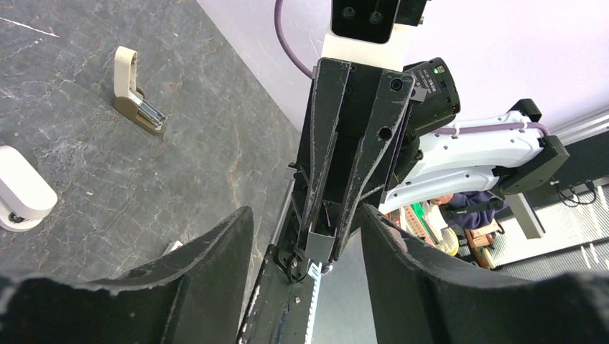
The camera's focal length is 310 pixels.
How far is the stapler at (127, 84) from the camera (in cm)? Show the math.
Real size ~ 9.7 cm
Edges: (114, 55), (149, 132)
Apparent size = sqrt((149 - 114)**2 + (132 - 55)**2) = 85 px
Distance = focal length * real size / apparent size = 310 * 9.7 / 85 = 35.4 cm
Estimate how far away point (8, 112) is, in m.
0.269
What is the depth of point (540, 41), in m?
0.624
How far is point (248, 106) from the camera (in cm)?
60.9
